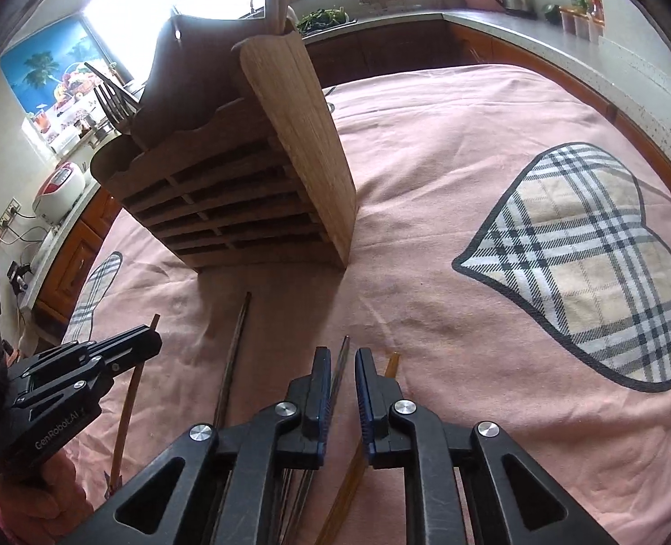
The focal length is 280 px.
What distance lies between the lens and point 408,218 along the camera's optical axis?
0.18 m

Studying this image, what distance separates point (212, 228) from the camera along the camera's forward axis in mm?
160

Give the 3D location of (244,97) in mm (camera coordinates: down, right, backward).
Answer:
(-65, -34, -84)

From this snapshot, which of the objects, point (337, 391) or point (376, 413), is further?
point (337, 391)

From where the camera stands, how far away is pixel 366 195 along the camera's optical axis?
201 mm

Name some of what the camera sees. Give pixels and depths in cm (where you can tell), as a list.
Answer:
- bamboo chopstick [391,364]: 12.8 cm
- rice cooker [59,187]
- metal chopstick [340,371]: 13.5 cm

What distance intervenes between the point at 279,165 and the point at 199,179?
4.6 centimetres

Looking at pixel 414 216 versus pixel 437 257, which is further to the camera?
pixel 414 216

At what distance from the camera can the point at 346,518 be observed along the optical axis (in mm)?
88

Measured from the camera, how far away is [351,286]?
162 mm

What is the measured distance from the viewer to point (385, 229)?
17.8 cm

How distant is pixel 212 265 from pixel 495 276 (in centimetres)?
19.9

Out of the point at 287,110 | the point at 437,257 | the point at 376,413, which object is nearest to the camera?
the point at 376,413

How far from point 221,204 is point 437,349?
13.6 cm

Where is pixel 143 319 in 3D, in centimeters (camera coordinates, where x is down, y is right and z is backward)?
(4.2, -18.0, -21.1)

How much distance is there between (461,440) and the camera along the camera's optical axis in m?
0.06

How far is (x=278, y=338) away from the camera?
157mm

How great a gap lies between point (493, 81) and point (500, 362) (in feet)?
1.20
